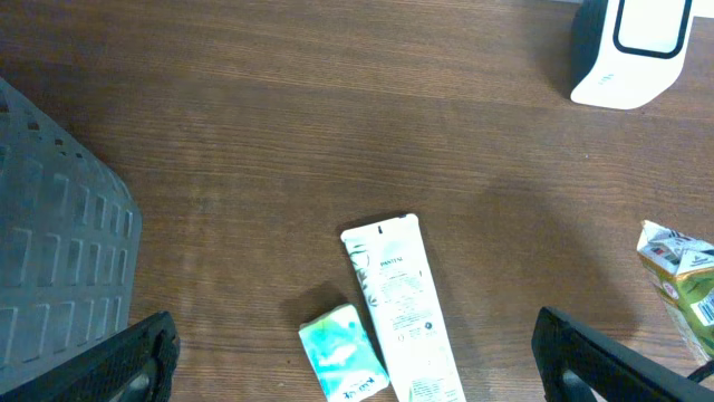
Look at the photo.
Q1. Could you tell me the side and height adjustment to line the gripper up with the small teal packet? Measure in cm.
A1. 0.8 left; 18.6 down

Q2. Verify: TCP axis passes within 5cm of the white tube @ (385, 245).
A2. No

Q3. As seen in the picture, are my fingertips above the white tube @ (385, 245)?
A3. No

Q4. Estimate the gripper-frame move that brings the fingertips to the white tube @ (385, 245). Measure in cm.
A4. 2.5 right; 11.1 down; 21.4 forward

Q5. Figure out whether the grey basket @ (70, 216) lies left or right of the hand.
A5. left

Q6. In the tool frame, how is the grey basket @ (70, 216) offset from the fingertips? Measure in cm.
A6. 17.2 left; 3.0 down; 11.7 forward

